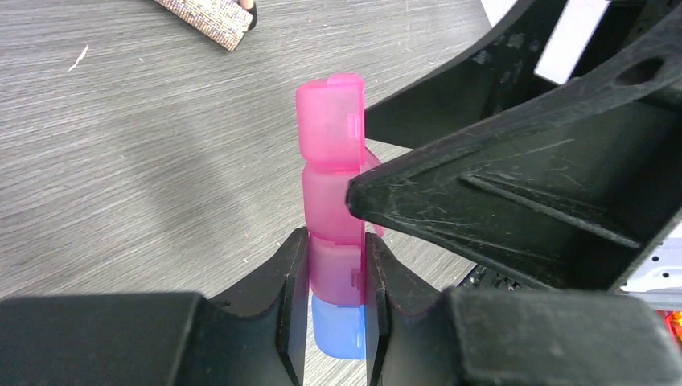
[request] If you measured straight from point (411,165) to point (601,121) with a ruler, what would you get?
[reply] Somewhere around 5.0 cm.
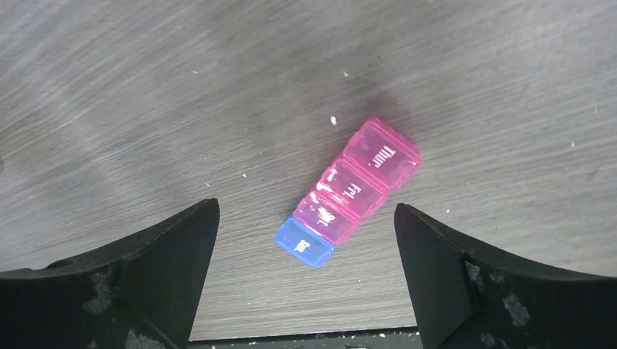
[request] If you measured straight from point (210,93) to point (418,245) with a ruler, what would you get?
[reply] Somewhere around 16.3 cm.
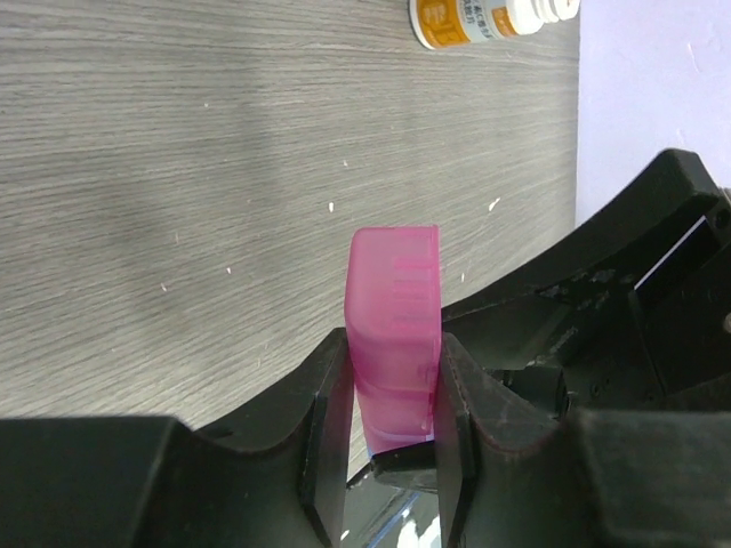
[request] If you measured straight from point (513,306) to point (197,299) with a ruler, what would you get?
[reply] Somewhere around 15.0 cm.
